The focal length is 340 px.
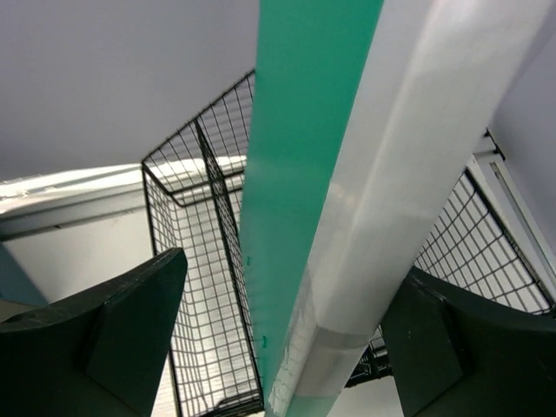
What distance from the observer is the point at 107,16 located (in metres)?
0.295

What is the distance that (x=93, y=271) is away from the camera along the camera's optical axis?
0.445m

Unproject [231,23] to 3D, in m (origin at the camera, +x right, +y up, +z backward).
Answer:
(-0.041, 0.173, -0.321)

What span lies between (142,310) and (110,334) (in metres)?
0.020

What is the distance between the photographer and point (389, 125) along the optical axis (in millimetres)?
73

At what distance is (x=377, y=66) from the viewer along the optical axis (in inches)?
3.05

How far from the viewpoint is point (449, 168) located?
78 millimetres

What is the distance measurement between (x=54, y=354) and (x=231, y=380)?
0.350m

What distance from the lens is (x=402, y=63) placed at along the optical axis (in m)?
0.069

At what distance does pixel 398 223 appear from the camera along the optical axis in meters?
0.087

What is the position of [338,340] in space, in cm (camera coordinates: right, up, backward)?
(2.1, -4.5, -11.5)

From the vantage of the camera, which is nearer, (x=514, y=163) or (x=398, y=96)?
(x=398, y=96)

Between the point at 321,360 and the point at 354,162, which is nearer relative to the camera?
the point at 354,162

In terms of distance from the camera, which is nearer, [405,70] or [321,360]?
[405,70]

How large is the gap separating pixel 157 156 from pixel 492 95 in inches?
18.75

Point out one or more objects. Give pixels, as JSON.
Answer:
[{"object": "black wire mesh basket", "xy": [201, 287]}]

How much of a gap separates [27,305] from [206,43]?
34.3 cm

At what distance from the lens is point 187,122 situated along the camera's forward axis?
1.426ft
